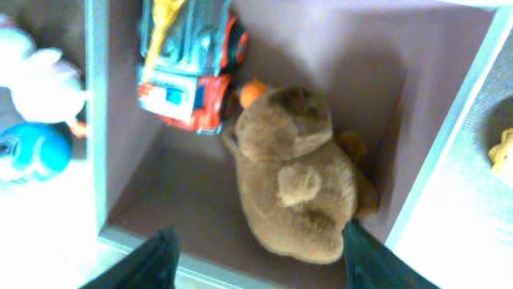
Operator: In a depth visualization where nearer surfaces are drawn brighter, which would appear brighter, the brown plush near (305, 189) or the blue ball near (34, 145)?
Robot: the brown plush
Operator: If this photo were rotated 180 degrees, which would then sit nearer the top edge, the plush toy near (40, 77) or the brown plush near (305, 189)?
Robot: the brown plush
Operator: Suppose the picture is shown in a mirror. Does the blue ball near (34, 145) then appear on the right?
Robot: yes
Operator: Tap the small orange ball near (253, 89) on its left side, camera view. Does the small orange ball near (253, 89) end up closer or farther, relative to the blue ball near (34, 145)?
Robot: farther
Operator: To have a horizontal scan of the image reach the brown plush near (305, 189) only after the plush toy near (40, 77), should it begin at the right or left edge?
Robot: left
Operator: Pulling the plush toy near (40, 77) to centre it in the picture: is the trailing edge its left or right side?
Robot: left
